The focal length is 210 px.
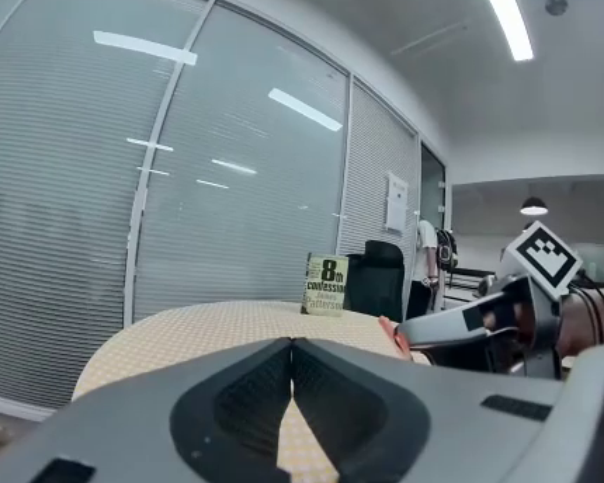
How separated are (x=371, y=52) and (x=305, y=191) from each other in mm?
1620

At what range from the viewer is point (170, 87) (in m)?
0.699

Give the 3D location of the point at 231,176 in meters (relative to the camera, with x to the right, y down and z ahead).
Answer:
(-0.323, -0.301, 0.912)

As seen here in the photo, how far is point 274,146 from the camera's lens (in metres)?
1.029

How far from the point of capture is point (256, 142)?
0.970m

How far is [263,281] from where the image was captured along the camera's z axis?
1040mm

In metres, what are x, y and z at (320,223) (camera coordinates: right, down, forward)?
(0.112, -0.103, 1.239)

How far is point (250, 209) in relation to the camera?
97.9 cm

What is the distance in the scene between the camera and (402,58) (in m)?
1.717

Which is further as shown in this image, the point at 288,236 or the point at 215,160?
the point at 288,236

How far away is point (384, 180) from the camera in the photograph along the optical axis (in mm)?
1601

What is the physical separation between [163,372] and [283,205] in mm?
1044

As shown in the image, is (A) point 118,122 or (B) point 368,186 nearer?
(A) point 118,122

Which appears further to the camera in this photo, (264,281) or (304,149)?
(304,149)

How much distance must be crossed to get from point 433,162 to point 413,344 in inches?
115.33

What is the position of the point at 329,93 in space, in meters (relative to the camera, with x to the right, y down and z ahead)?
(0.197, -0.985, 1.238)

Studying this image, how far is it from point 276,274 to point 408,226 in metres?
1.383

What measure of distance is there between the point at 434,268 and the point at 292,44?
2.081m

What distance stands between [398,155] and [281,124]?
3.904 feet

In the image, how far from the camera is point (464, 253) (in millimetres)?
3400

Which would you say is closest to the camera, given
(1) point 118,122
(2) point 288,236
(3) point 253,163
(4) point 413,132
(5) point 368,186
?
(1) point 118,122

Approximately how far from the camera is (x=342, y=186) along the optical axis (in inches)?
51.96

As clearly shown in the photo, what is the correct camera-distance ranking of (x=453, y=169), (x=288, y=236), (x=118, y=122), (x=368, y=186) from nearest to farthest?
(x=118, y=122) → (x=288, y=236) → (x=368, y=186) → (x=453, y=169)
